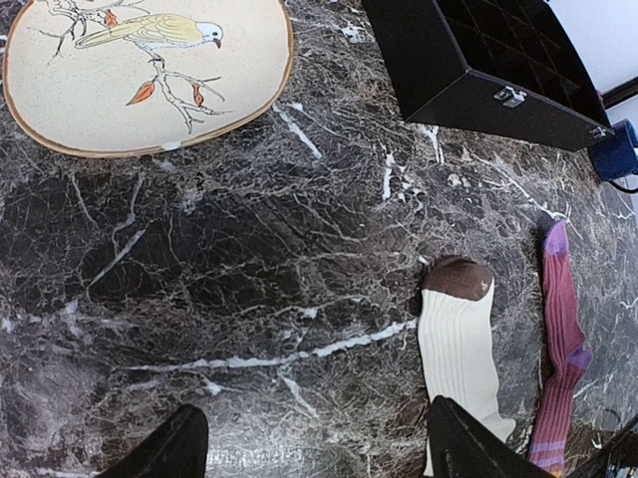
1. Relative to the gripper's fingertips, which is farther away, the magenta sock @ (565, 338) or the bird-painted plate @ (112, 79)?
The magenta sock.
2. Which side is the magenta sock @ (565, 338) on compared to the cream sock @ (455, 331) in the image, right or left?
Right.
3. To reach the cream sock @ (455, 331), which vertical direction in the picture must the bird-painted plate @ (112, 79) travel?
Down.
